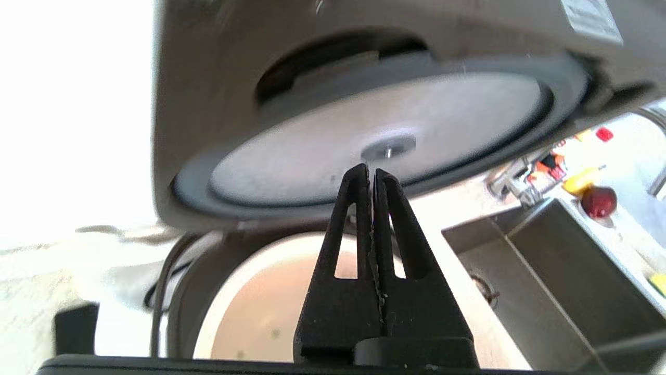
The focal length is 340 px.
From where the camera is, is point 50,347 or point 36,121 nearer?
point 36,121

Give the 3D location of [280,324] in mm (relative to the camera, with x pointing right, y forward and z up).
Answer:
(-58, 358, -141)

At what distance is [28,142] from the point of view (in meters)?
0.288

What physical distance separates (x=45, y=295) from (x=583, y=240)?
106.0cm

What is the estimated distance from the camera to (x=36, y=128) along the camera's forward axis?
11.13 inches

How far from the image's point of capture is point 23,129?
0.911ft

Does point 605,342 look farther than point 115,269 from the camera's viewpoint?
Yes

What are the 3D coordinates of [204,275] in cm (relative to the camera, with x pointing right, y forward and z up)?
(-11.0, 28.3, -7.1)

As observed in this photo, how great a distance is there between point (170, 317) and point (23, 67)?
0.709 feet

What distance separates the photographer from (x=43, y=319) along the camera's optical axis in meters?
0.358

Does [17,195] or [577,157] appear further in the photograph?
[577,157]

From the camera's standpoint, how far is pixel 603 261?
2.660 feet

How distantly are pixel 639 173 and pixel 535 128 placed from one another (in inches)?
35.79

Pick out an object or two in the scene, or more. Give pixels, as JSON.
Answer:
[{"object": "lid", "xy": [364, 130]}]

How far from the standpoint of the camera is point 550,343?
859 millimetres

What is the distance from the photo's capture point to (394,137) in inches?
7.77

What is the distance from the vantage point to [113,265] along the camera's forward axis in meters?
0.398

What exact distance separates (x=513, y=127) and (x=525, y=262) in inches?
35.92
